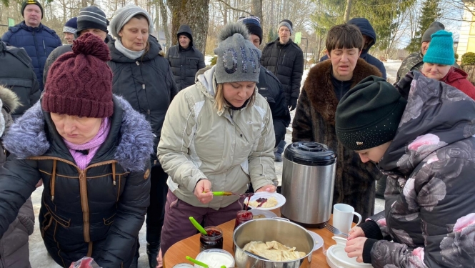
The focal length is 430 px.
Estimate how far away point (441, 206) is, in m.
1.256
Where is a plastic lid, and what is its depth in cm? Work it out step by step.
Pixel: (310, 154)
Endpoints: (285, 151), (336, 157)
Size in the image = √((336 - 285)² + (157 - 151)²) = 51 px
Physical size ≈ 22.1 cm
Distance = focal length · physical size / size in the image = 430 · 22.1 / 51 = 186.3 cm
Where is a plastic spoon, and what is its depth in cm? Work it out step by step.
Pixel: (231, 194)
Endpoints: (203, 192), (253, 194)
Size in the image = √((253 - 203)² + (194 - 192)²) = 50 px
Physical size ≈ 21.9 cm
Distance = focal length · physical size / size in the image = 430 · 21.9 / 50 = 188.3 cm
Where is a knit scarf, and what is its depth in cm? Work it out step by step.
Pixel: (89, 146)
Endpoints: (74, 160), (110, 124)
Size in the image = √((110 - 74)² + (160 - 124)²) = 51 px
Physical size ≈ 20.3 cm
Distance = focal length · physical size / size in the image = 430 · 20.3 / 51 = 171.2 cm
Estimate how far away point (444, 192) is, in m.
1.251
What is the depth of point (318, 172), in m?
1.835
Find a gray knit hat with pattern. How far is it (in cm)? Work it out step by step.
Pixel: (236, 56)
Endpoints: (232, 23), (239, 81)
Size in the image = √((239 - 232)² + (81 - 23)²) = 58 px
Physical size ≈ 26.4 cm
Distance = focal length · physical size / size in the image = 430 · 26.4 / 58 = 195.7 cm
